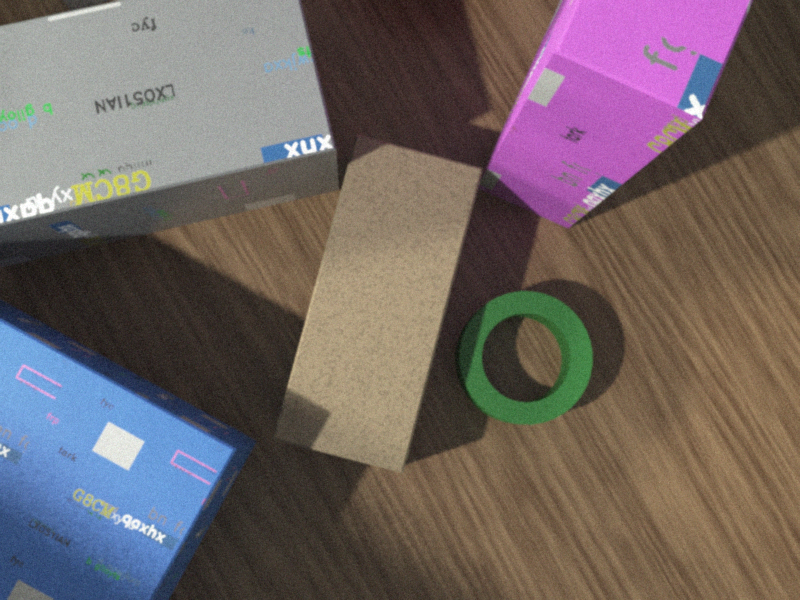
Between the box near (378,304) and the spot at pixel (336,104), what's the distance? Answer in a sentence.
That's roughly 9.1 cm.

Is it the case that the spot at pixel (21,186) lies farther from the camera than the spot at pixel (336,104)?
no

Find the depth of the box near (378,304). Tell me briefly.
Roughly 41.5 cm from the viewpoint.

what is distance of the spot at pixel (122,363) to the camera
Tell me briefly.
Somewhere near 45.1 cm.

